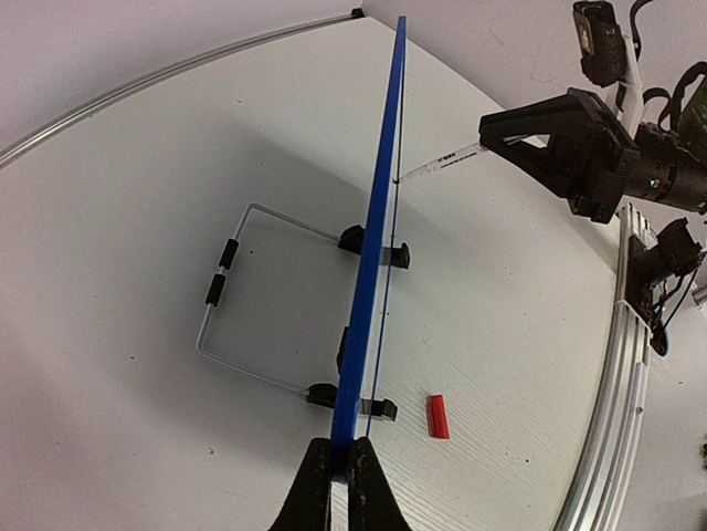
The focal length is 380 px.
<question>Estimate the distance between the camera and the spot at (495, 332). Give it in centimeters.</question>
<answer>approx. 38.8 cm</answer>
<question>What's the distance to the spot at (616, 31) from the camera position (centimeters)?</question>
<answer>approx. 15.8 cm</answer>
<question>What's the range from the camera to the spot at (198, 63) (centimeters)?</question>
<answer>approx. 46.7 cm</answer>
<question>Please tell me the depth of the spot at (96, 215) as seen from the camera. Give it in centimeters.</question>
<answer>approx. 30.8 cm</answer>
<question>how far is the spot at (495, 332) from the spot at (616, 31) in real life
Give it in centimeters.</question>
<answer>approx. 31.8 cm</answer>
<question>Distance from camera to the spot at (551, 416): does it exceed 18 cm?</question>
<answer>yep</answer>
